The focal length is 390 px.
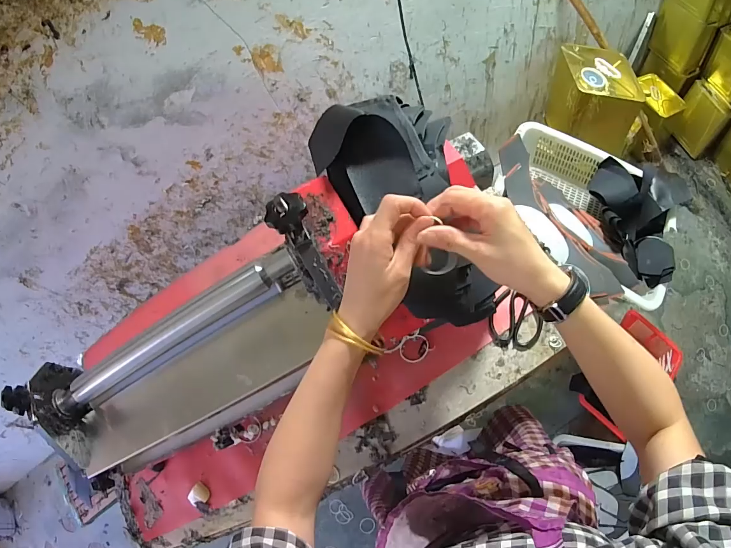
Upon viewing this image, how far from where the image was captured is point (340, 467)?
57.8cm

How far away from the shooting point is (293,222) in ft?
1.329

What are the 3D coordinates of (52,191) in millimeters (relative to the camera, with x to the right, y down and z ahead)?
(-646, -183, 607)

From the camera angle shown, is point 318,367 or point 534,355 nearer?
point 318,367

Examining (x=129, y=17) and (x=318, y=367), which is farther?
(x=129, y=17)

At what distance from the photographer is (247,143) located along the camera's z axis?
855 mm

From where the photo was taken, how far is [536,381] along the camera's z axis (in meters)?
1.207

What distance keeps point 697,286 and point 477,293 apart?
1.455 m

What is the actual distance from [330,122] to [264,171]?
547 mm

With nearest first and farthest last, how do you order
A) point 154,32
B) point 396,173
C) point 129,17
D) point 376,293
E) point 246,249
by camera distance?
point 376,293
point 396,173
point 129,17
point 154,32
point 246,249

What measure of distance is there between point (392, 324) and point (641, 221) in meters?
0.666

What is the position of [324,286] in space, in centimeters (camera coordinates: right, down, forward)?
(-4.5, 1.3, 43.5)

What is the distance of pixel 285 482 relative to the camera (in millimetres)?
309

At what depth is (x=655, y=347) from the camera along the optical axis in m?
1.075

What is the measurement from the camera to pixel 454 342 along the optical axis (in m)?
0.620

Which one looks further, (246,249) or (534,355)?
(246,249)

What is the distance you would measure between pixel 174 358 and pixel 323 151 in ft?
1.136

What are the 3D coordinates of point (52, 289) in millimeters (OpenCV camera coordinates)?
(-816, 27, 779)

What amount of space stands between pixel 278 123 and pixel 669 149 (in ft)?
5.756

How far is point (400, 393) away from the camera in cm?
60.1

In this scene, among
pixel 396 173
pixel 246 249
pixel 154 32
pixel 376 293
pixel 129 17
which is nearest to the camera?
pixel 376 293

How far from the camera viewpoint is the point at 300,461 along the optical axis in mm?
314

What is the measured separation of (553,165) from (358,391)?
0.797m
